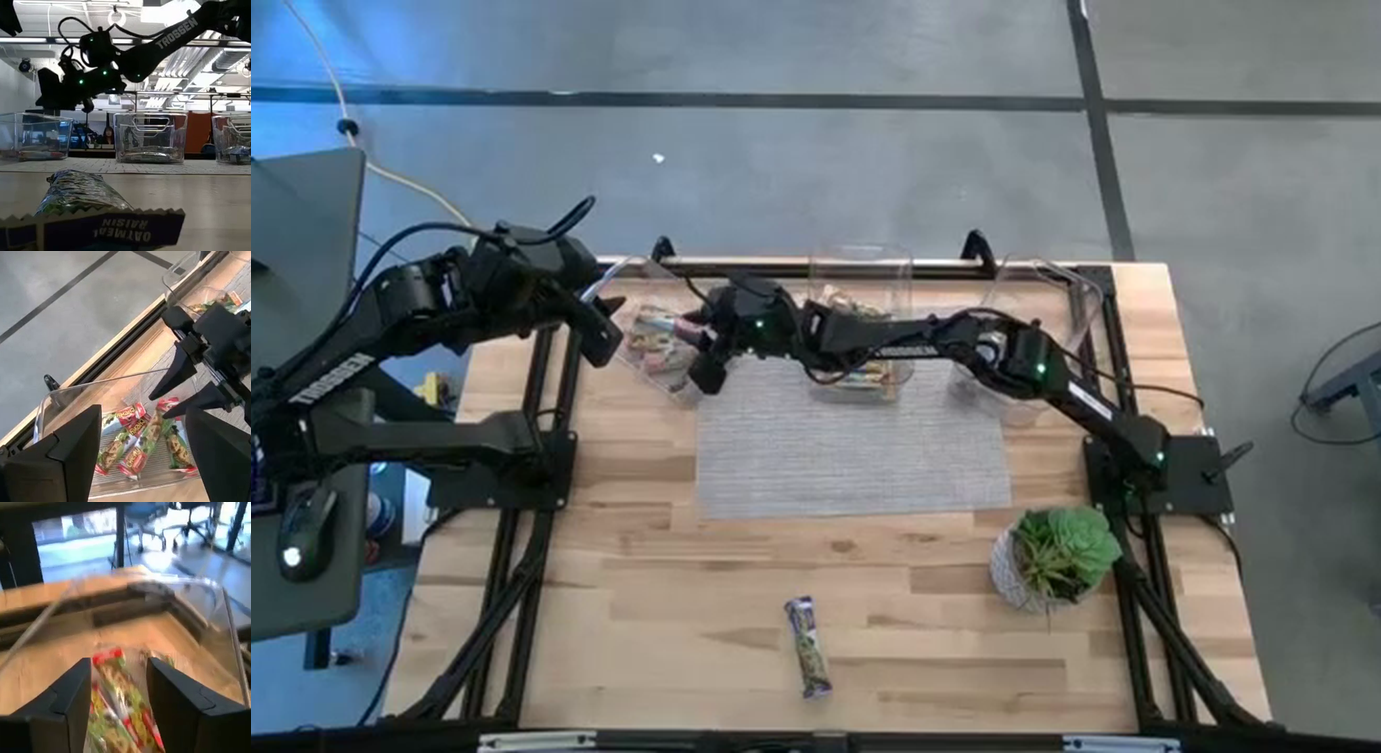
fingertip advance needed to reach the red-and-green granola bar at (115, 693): 11 cm
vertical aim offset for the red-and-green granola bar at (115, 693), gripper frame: 10 cm down
